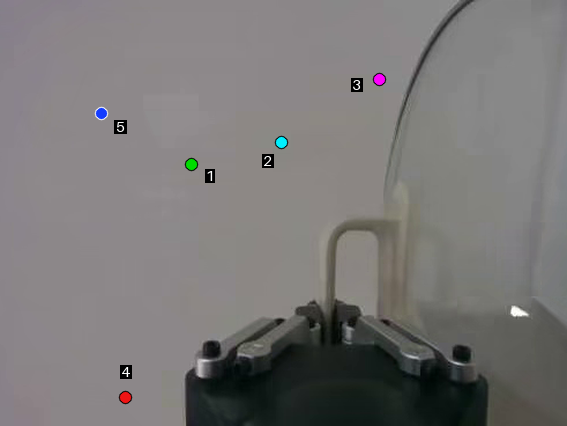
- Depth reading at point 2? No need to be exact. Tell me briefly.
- Around 25 inches.
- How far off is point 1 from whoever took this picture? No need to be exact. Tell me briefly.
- 26 inches.
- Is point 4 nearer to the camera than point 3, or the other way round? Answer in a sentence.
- The nearer one is point 3.
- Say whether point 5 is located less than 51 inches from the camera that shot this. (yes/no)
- yes
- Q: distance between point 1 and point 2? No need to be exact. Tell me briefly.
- Around 6 inches, point to point.
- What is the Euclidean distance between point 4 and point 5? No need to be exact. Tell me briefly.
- approx 22 inches
